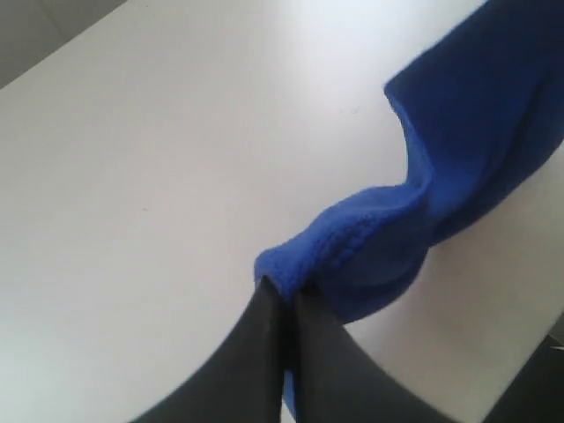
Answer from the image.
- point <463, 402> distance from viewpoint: 379 mm
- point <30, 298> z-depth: 500 mm
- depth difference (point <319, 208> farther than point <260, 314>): 412 mm
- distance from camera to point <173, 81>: 633 mm
